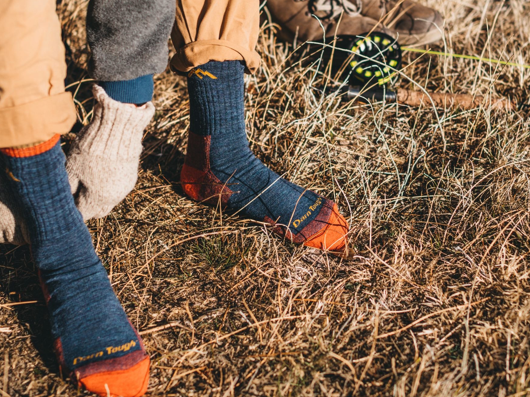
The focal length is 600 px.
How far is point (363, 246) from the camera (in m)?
0.88
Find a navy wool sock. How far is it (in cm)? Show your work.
Pixel: (76, 279)
Endpoints: (26, 149), (121, 396)
Span in the image = √((121 − 26)² + (396 − 149)²) = 265 px
Physical span ≈ 31.6 cm
Distance = focal length × physical span ÷ span in the image = 600 × 31.6 ÷ 265 = 71.5 cm
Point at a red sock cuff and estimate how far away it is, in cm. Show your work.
Pixel: (32, 148)
Endpoints: (5, 154), (59, 139)
Span in the image = √((59 − 5)² + (154 − 139)²) = 56 px
Physical span ≈ 6.3 cm
Distance = focal length × physical span ÷ span in the image = 600 × 6.3 ÷ 56 = 67.5 cm
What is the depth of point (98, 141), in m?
0.76
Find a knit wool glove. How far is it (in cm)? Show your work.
Pixel: (106, 155)
Endpoints: (85, 218), (122, 104)
Span in the image = √((122 − 85)² + (218 − 104)²) = 120 px
Physical span ≈ 15.4 cm
Distance = focal length × physical span ÷ span in the image = 600 × 15.4 ÷ 120 = 77.0 cm
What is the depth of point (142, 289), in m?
0.82
